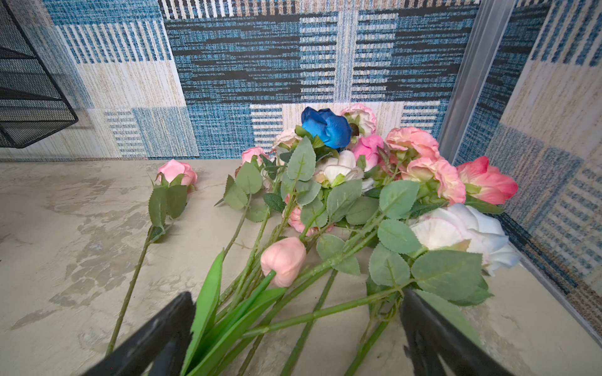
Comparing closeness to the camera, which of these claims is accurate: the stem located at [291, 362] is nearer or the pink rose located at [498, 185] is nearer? the stem is nearer
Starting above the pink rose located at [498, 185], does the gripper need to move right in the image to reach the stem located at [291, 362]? no
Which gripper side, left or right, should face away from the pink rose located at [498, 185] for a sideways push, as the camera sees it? left
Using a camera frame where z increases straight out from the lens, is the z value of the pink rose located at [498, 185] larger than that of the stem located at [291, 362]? yes
